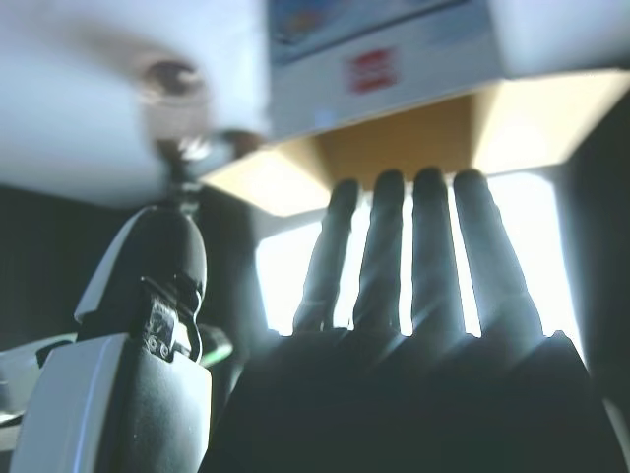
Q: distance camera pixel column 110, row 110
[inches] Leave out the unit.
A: 14.1
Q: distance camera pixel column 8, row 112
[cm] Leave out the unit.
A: 33.8
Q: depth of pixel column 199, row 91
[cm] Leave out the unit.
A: 33.9
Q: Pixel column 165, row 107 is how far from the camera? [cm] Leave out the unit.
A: 36.0
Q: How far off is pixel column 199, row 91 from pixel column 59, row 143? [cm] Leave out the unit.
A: 22.6
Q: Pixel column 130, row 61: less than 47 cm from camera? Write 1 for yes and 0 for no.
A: 1
